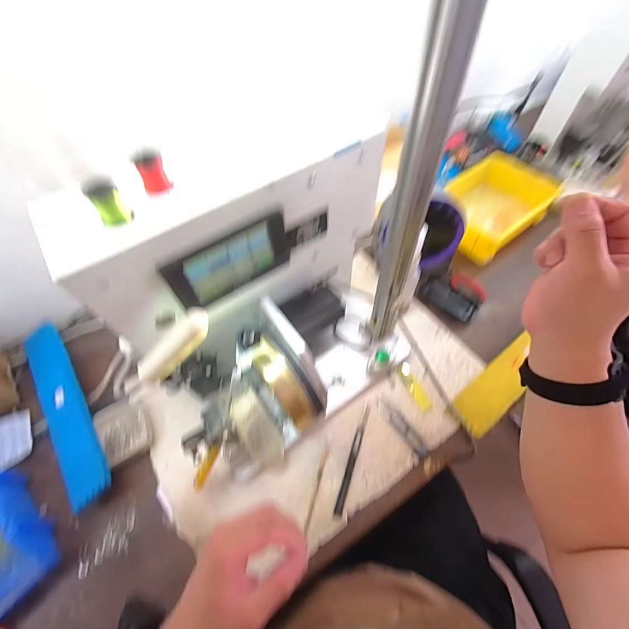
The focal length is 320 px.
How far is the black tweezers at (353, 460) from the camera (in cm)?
49.0
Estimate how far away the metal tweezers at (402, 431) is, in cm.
51.0
